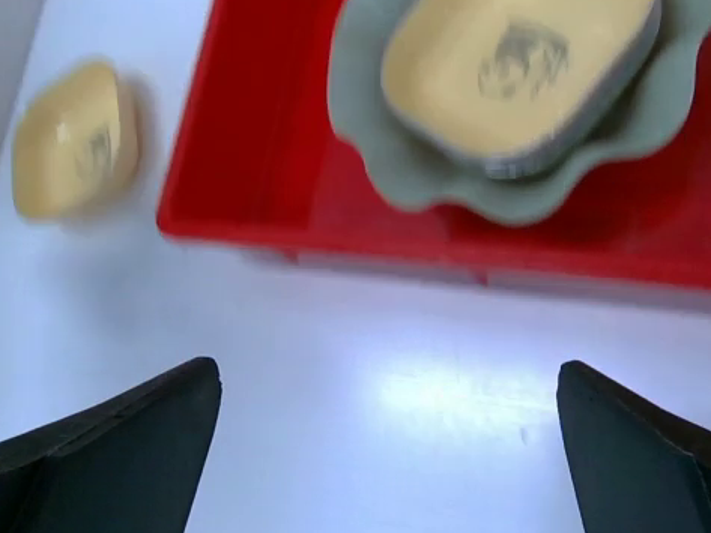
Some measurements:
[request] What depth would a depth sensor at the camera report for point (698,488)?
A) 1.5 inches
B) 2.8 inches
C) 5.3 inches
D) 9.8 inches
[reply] B
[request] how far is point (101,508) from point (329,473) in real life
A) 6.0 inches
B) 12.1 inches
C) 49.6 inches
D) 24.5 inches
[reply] B
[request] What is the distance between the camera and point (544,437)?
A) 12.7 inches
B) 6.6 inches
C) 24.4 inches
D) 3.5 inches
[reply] A
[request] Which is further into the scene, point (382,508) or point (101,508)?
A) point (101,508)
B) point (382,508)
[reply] B
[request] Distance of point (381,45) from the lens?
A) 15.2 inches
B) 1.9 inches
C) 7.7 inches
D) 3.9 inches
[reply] A
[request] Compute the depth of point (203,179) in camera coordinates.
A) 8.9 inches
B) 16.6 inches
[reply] B
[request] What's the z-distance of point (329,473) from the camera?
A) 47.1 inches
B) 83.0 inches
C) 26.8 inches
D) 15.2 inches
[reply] D
